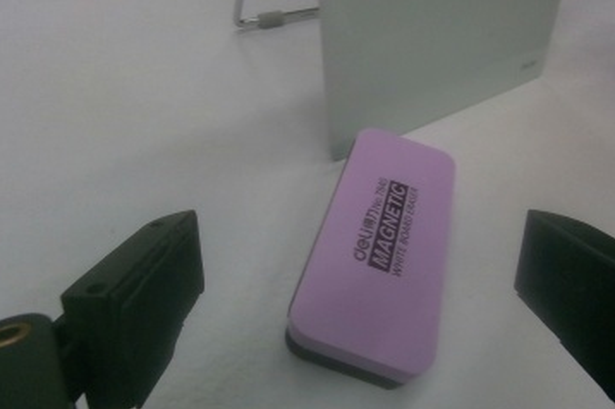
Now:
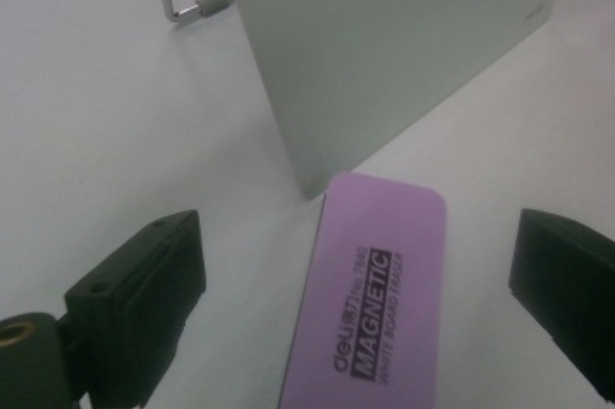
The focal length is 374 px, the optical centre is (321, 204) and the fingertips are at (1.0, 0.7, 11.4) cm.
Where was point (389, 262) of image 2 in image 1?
[405, 192]
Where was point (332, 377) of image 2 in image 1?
[351, 263]
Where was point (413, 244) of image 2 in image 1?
[427, 184]
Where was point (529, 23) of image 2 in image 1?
[525, 72]
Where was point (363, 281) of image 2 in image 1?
[383, 201]
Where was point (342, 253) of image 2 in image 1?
[366, 179]
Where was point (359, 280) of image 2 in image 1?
[380, 200]
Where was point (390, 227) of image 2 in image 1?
[408, 169]
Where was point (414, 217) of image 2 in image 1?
[429, 166]
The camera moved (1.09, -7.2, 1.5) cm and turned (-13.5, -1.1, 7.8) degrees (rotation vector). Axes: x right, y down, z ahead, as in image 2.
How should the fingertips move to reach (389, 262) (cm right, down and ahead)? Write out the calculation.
Same point in image 1: (405, 192)
Lens distortion: small
With the camera's turn undone = (405, 192) rotated by (13.5, 1.1, -7.8) degrees = (407, 89)
Parallax in y = 89 − 262 = -173 px
Pixels from centre = 89 − 204 = -115 px
Depth = (focal length × move down − pixels from centre × move ahead) / parallax = (374 × (-7.2) − (-115) × 1.5) / (-173) = (-2692.8 − (-172.5)) / (-173) = -2520.3 / (-173) = 14.6 cm
Right of the camera = (x − centre x) × depth / focal length = (389 − 321) × 14.6 / 374 = 2.7 cm
Down from the camera = (y − centre y) × depth / focal length = (262 − 204) × 14.6 / 374 = 2.3 cm
Offset = (right, down, depth) − fingertips = (2.7, 2.3, 14.6) − (1.0, 0.7, 11.4) = (1.7, 1.6, 3.2) cm
Between the fingers? no
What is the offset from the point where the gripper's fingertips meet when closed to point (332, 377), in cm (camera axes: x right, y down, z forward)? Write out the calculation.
Same point in image 1: (351, 263)
Lens distortion: small
With the camera's turn undone = (351, 263) rotated by (13.5, 1.1, -7.8) degrees = (360, 170)
Parallax in y = 170 − 377 = -207 px
Pixels from centre = 170 − 204 = -34 px
Depth = (focal length × move down − pixels from centre × move ahead) / parallax = (374 × (-7.2) − (-34) × 1.5) / (-207) = (-2692.8 − (-51)) / (-207) = -2641.8 / (-207) = 12.8 cm
Right of the camera = (x − centre x) × depth / focal length = (332 − 321) × 12.8 / 374 = 0.4 cm
Down from the camera = (y − centre y) × depth / focal length = (377 − 204) × 12.8 / 374 = 5.9 cm
Offset = (right, down, depth) − fingertips = (0.4, 5.9, 12.8) − (1.0, 0.7, 11.4) = (-0.6, 5.2, 1.4) cm
Between the fingers? no
